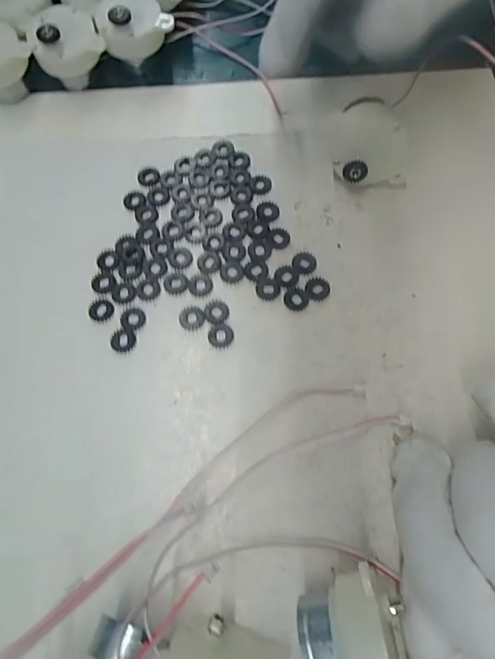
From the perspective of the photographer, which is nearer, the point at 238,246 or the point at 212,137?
the point at 238,246

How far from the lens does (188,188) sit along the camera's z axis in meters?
0.21

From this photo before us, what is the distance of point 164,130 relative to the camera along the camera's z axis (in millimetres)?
227

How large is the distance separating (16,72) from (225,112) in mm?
103

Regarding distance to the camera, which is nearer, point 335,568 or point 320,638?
point 320,638

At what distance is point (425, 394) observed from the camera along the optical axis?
17.7cm

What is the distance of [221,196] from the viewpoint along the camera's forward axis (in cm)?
21.0

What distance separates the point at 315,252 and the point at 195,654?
0.15 metres

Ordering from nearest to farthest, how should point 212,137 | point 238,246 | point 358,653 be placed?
point 358,653, point 238,246, point 212,137

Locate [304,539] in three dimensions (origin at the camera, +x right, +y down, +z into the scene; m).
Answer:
(0.020, 0.075, 0.160)

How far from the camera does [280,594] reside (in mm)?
154

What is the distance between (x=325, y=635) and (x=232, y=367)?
0.10m

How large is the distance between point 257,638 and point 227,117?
22.6 cm

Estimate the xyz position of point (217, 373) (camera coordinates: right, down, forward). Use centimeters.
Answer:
(-1.2, 1.8, 18.3)

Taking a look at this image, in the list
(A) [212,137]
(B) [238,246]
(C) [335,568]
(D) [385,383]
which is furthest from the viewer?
(A) [212,137]

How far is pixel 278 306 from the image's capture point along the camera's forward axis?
0.19 metres

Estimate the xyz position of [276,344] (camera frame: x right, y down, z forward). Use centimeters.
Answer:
(1.2, 0.6, 18.7)

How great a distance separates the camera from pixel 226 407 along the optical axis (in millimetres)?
178

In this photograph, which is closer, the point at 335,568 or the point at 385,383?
the point at 335,568

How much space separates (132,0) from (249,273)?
6.07 inches

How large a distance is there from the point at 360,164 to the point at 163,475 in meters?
0.15

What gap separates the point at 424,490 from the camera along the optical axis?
0.15 m

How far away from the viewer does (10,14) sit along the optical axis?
22.2cm
